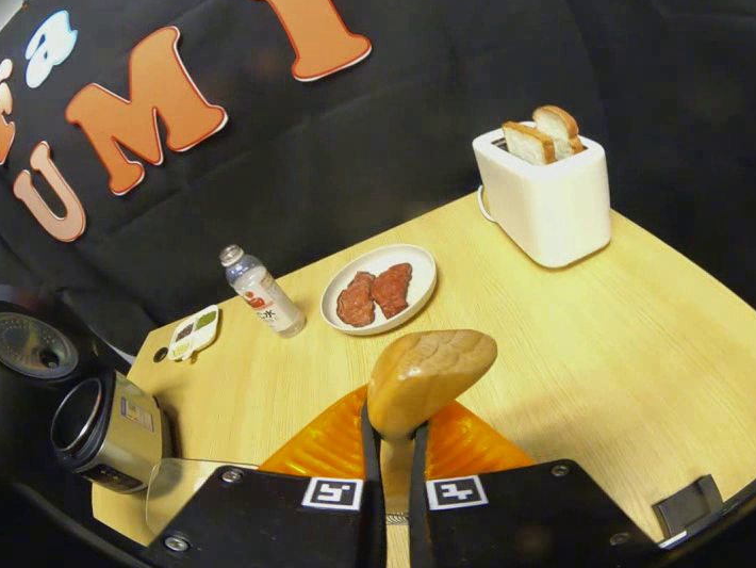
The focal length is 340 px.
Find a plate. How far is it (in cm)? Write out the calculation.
Pixel: (404, 252)
Edges: (323, 319), (435, 263)
Size in pixels = sqrt((435 - 323)**2 + (319 - 263)**2) = 125 px
Actual size ~ 20.4 cm
Distance from the camera = focal length * actual size / size in pixels = 340 * 20.4 / 125 = 55.5 cm
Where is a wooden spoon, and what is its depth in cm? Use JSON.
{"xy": [432, 363], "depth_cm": 9.1}
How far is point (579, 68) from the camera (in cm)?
60.4
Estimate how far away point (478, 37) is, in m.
0.57
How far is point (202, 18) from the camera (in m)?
0.47
